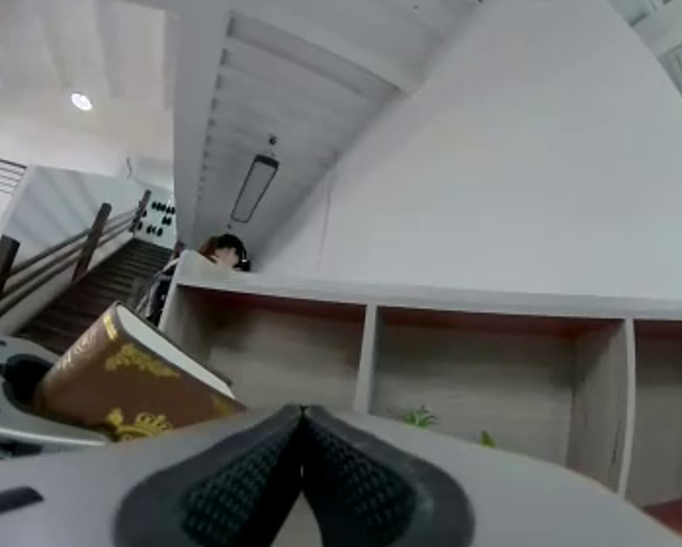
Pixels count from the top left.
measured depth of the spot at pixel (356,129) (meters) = 2.05
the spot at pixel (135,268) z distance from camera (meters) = 4.40
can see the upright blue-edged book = no
